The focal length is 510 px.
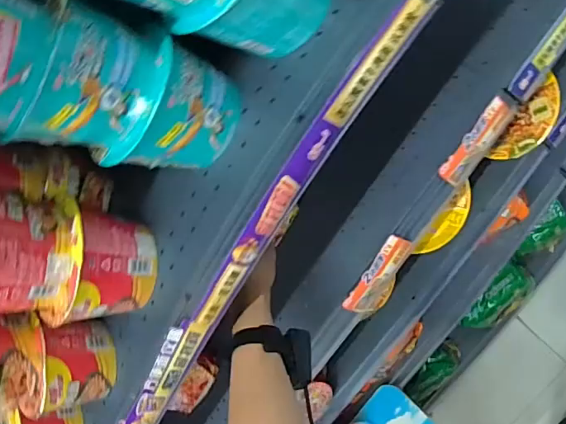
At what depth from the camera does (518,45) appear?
0.598 metres

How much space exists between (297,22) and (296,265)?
42.9 centimetres

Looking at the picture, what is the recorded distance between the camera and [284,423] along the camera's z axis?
0.456 meters

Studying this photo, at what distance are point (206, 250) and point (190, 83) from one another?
0.530ft

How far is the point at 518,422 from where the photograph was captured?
1.297 metres

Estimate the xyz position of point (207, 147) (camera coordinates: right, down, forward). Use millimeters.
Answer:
(-72, -60, 473)

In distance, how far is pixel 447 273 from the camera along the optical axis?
900mm

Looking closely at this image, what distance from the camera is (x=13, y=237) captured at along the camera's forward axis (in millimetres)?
406

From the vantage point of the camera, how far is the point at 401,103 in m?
0.693

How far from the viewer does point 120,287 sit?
496mm

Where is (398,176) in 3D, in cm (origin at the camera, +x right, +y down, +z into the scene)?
(15.8, -4.9, 68.1)

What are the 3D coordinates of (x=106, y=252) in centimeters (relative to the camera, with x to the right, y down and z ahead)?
(-17.5, 3.7, 47.8)

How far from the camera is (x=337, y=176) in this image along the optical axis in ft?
2.377

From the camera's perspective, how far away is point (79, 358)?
53.0cm
